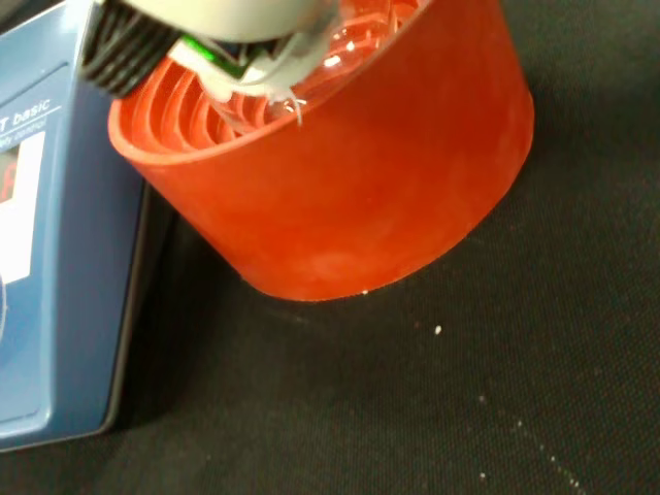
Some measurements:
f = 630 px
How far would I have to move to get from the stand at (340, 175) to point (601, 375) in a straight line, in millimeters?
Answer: 58
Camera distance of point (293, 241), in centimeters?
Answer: 13.5
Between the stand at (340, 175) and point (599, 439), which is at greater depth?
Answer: stand at (340, 175)
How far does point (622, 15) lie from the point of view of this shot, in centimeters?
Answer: 16.3
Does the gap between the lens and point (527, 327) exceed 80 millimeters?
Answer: yes
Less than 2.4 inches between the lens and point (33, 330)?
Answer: no
